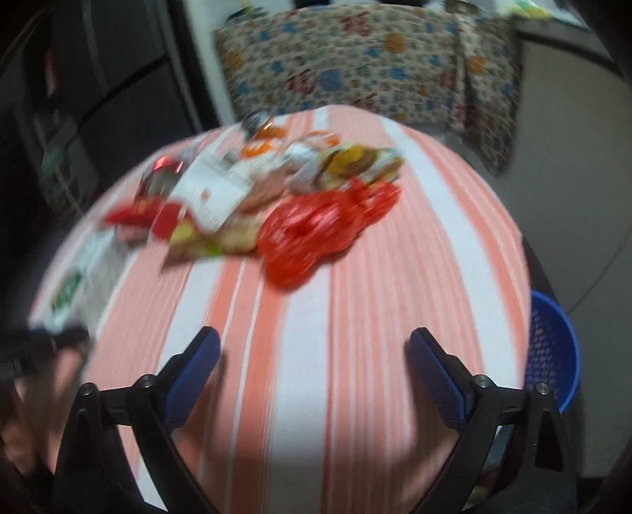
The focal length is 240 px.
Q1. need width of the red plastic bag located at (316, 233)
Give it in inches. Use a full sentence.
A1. The real-world width of the red plastic bag located at (316, 233) is close to 1.7 inches.

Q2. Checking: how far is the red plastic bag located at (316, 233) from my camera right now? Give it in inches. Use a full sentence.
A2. In this image, the depth of the red plastic bag located at (316, 233) is roughly 5.5 inches.

